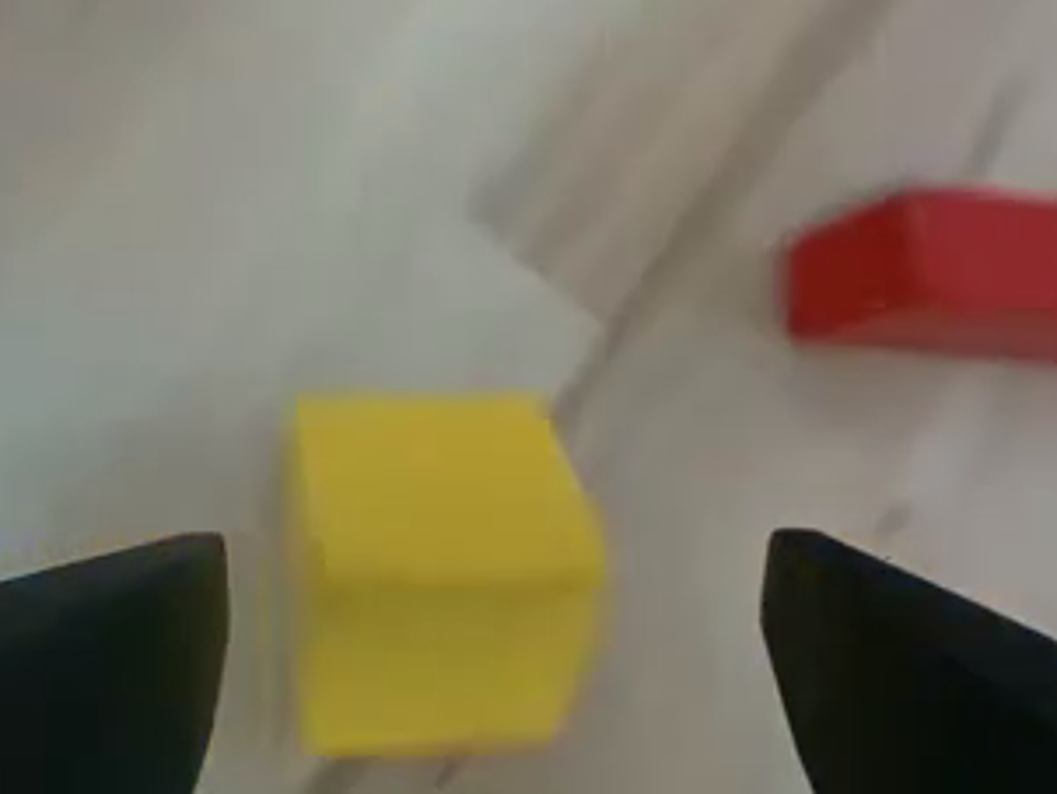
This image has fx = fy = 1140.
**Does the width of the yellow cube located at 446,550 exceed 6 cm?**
no

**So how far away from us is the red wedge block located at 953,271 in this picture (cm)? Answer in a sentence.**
The camera sees the red wedge block located at 953,271 at a depth of 12.5 cm.

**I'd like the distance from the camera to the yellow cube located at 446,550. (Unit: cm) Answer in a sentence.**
Relative to the camera, the yellow cube located at 446,550 sits at a depth of 10.8 cm.

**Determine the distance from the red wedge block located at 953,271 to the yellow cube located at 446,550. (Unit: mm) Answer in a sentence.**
The direct distance between the red wedge block located at 953,271 and the yellow cube located at 446,550 works out to 66 mm.

